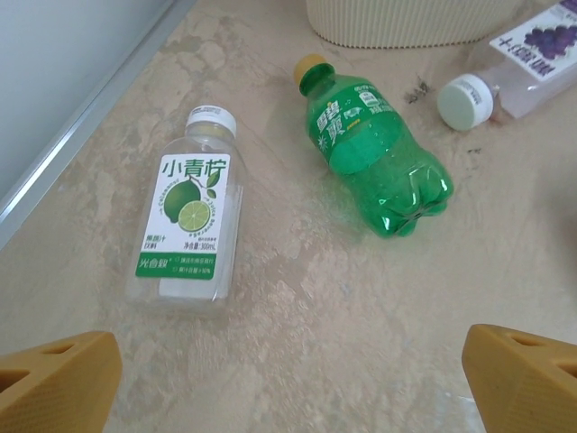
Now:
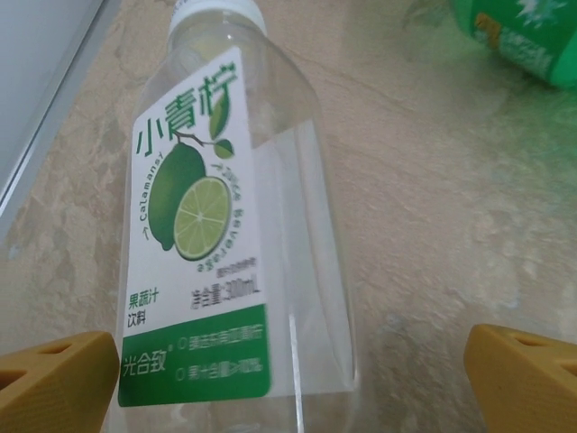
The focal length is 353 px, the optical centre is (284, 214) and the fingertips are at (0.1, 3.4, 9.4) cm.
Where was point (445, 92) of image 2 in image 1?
[303, 163]
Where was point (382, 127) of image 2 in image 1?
[271, 172]
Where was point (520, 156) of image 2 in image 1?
[321, 199]
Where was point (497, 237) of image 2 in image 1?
[299, 230]
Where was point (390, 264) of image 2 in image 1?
[254, 233]
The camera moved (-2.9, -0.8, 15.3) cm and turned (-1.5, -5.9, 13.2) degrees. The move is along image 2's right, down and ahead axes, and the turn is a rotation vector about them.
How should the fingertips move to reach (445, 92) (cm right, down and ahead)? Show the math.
Same point in image 1: (303, 163)
Lens distortion: small
Corrected for the turn = (303, 163) rotated by (1.5, 5.9, -13.2) degrees = (326, 146)
Parallax in x = 326 - 445 = -119 px
Pixels from centre = 326 - 284 = 42 px
Depth = (focal length * move right - pixels from centre * move ahead) / parallax = (353 * (-2.9) - 42 * 15.3) / (-119) = (-1023.7 - 642.6) / (-119) = -1666.3 / (-119) = 14.0 cm
Right of the camera = (x - centre x) * depth / focal length = (445 - 284) * 14.0 / 353 = 6.4 cm
Down from the camera = (y - centre y) * depth / focal length = (92 - 214) * 14.0 / 353 = -4.8 cm
From the fingertips = (right, down, depth) - fingertips = (6.4, -4.8, 14.0) - (0.1, 3.4, 9.4) = (6.3, -8.2, 4.6) cm
Between the fingers? no
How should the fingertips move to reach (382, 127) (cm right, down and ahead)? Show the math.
Same point in image 1: (271, 172)
Lens distortion: small
Corrected for the turn = (271, 172) rotated by (1.5, 5.9, -13.2) degrees = (297, 163)
Parallax in x = 297 - 382 = -85 px
Pixels from centre = 297 - 284 = 13 px
Depth = (focal length * move right - pixels from centre * move ahead) / parallax = (353 * (-2.9) - 13 * 15.3) / (-85) = (-1023.7 - 198.9) / (-85) = -1222.6 / (-85) = 14.4 cm
Right of the camera = (x - centre x) * depth / focal length = (382 - 284) * 14.4 / 353 = 4.0 cm
Down from the camera = (y - centre y) * depth / focal length = (127 - 214) * 14.4 / 353 = -3.5 cm
From the fingertips = (right, down, depth) - fingertips = (4.0, -3.5, 14.4) - (0.1, 3.4, 9.4) = (3.9, -6.9, 5.0) cm
Between the fingers? no
